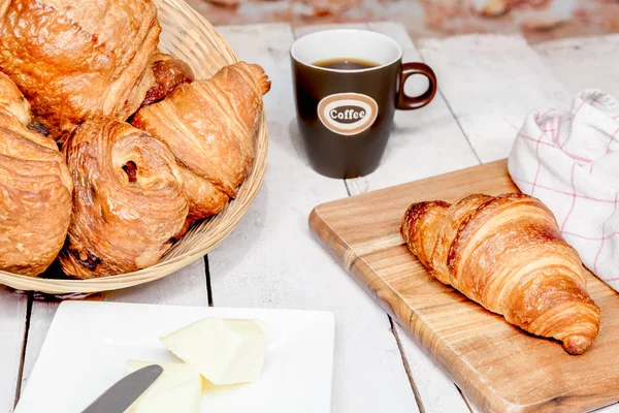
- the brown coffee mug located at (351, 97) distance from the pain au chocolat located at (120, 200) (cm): 20
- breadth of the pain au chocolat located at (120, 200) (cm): 9
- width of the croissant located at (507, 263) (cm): 7
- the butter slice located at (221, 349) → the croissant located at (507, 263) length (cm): 17
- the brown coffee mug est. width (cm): 9
